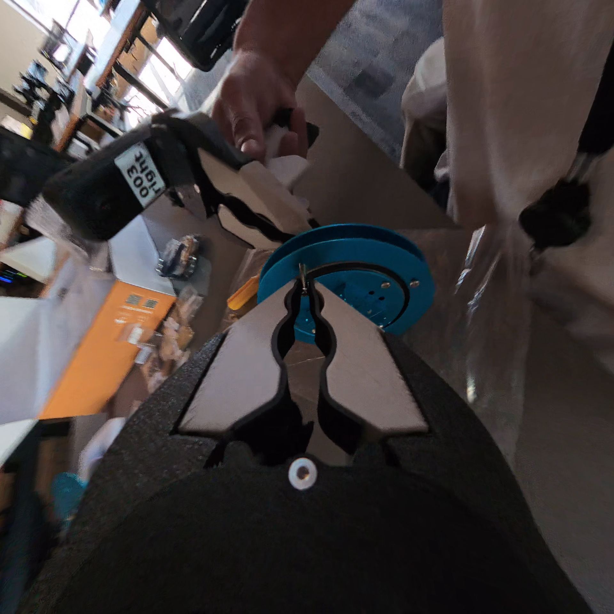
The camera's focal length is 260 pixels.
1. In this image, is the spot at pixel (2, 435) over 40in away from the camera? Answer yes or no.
no
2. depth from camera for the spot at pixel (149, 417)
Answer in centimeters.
around 6.6cm
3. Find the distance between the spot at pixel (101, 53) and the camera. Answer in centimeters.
around 175.3cm
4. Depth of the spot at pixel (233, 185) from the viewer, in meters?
around 0.167m
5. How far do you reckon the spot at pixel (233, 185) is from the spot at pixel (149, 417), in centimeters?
around 14.7cm
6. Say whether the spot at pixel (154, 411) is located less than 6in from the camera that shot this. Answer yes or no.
yes
